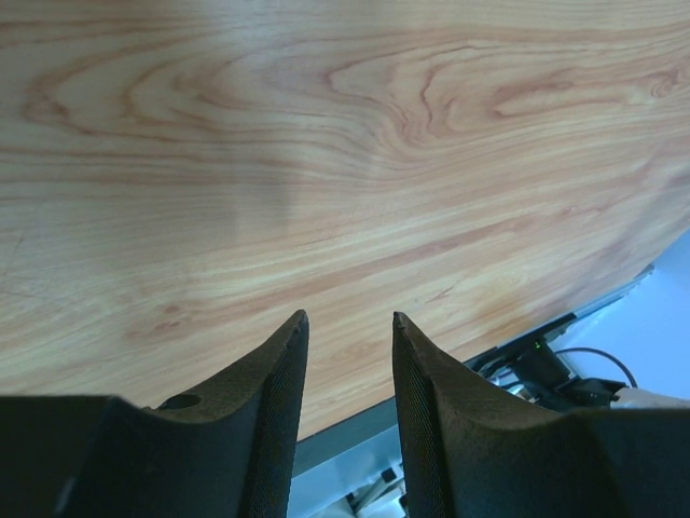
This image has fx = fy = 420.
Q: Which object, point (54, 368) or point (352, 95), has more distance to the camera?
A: Point (54, 368).
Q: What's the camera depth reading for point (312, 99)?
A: 0.130 m.
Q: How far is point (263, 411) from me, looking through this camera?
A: 0.071 m.
